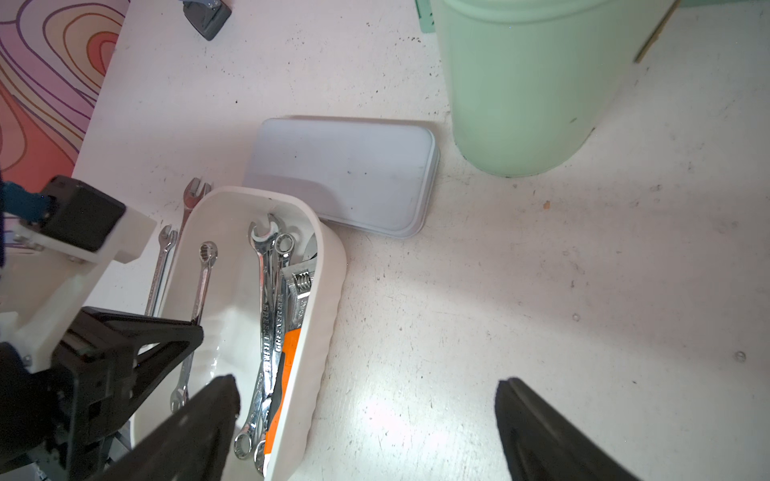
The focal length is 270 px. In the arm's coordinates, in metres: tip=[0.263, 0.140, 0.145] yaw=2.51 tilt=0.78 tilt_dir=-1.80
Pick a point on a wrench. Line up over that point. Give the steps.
Wrench: pixel (209, 253)
Spot straight below the gripper: (437, 347)
Offset right in the picture ~ -0.232 m
Offset up in the picture ~ 0.082 m
Picture right, in the arm's axes = (cos(yaw), sin(yaw)) = (cos(2.51), sin(2.51)) = (-0.807, 0.590)
Picture up, in the arm's axes = (-sin(yaw), cos(yaw)) = (-0.590, -0.807)
Move = offset right * picture right + offset up * picture up = -0.232 * (-0.807, 0.590) + 0.082 * (-0.590, -0.807) = (0.139, -0.203) m
Goal = tip + move = (0.263, 0.140) + (0.139, -0.203) = (0.402, -0.063) m
Length of the move = sqrt(0.139**2 + (-0.203)**2) = 0.246 m
Lined up already (within 0.02 m)? 0.246 >= 0.02, so no
